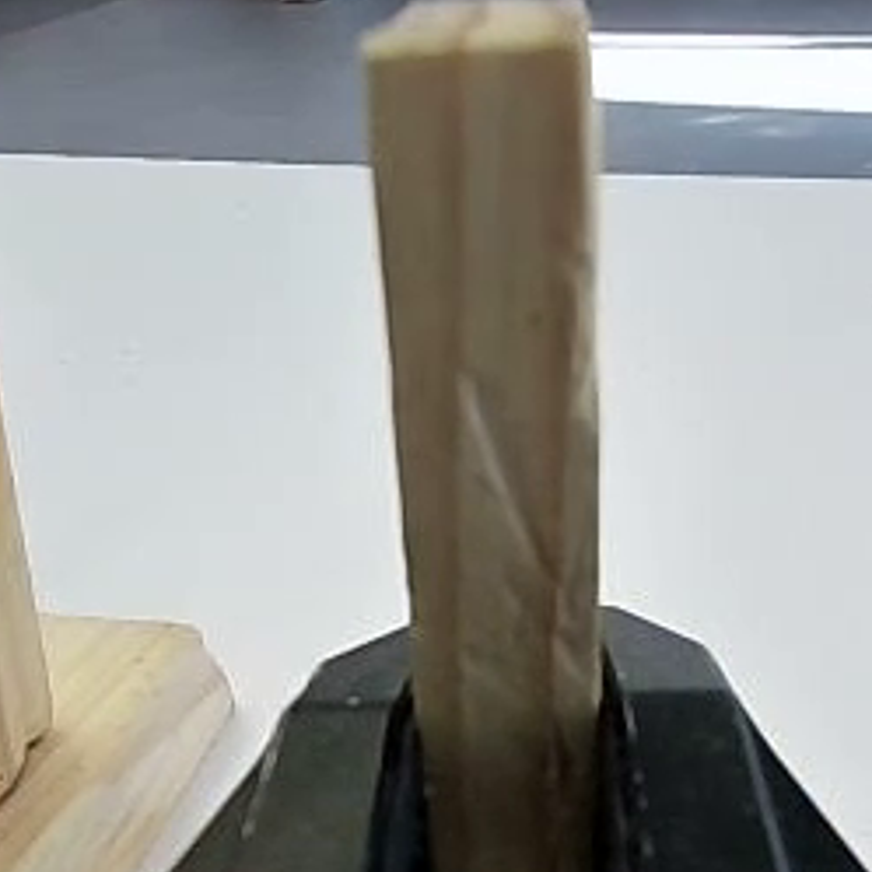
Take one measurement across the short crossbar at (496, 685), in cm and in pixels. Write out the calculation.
Actual size: about 1.2 cm
Endpoints: (416, 692), (601, 678)
Size in the image = sqrt((601 - 416)^2 + (692 - 678)^2) = 186 px
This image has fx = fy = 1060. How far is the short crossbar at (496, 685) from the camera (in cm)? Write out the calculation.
Distance from the camera = focal length * actual size / size in the image = 1060 * 1.2 / 186 = 6.8 cm
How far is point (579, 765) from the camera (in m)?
0.073
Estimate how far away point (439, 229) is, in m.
0.061
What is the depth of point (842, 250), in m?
0.403
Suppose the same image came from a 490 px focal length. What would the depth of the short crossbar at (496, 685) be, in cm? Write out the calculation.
Distance from the camera = focal length * actual size / size in the image = 490 * 1.2 / 186 = 3.2 cm
